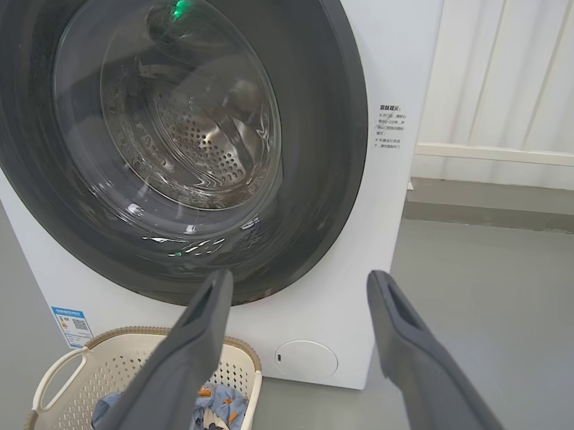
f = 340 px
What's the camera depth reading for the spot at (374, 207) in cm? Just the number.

41.8

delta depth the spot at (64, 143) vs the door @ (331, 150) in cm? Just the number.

9.8

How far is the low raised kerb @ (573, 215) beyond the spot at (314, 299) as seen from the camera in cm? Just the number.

58.8

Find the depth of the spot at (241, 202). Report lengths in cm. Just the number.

47.8

